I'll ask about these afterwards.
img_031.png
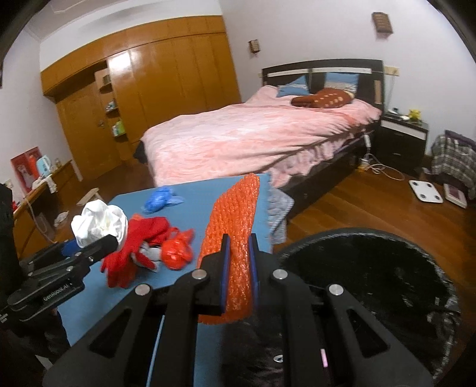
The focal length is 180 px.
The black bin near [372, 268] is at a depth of 245 mm.
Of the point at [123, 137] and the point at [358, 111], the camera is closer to the point at [358, 111].
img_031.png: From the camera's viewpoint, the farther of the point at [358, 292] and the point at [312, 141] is the point at [312, 141].
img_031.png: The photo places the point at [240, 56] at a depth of 2724 mm.
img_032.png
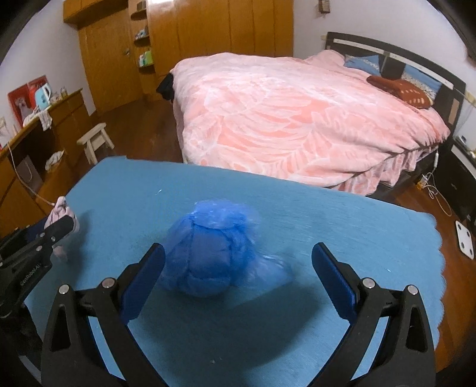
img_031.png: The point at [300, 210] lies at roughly 1063 mm from the camera.
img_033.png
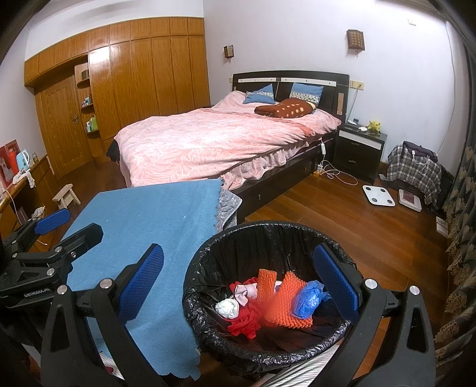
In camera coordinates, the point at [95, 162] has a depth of 2571 mm.
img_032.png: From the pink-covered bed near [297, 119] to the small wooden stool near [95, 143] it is 1659 mm.
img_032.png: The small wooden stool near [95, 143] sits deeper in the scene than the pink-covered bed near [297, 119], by 847 mm.
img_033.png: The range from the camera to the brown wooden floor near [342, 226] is 1084 mm.
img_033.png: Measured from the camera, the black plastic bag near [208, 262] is 366 mm away.
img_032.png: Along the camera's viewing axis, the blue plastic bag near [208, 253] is 120 mm out.
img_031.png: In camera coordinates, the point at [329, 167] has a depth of 1062 mm.
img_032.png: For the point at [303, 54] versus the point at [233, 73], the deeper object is the point at [303, 54].
